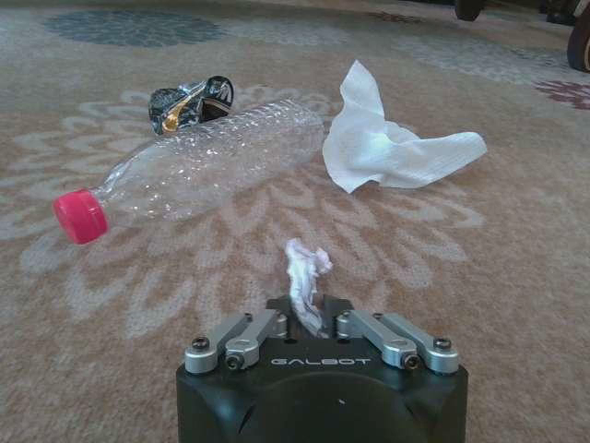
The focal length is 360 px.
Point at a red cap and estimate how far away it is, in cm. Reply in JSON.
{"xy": [78, 211], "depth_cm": 20.9}
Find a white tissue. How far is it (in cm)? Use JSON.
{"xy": [367, 148], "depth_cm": 34.0}
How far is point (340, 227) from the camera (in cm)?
28.6
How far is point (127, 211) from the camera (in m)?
0.23
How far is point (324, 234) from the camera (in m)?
0.28
